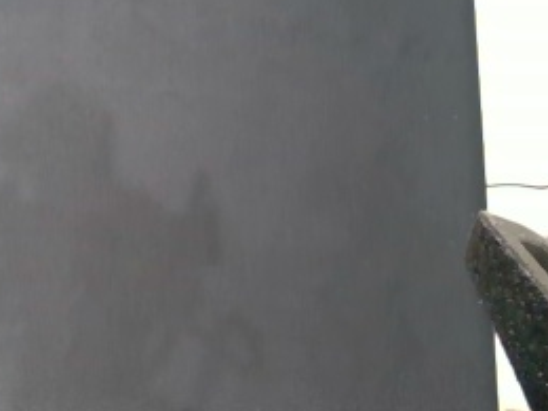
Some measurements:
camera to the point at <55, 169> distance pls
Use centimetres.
35.6 centimeters
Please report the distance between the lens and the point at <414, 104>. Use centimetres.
45.5 centimeters
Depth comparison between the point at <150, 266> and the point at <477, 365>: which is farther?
the point at <477, 365>
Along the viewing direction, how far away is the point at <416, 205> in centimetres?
43.3 centimeters
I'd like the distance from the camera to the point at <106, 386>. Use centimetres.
33.1 centimeters
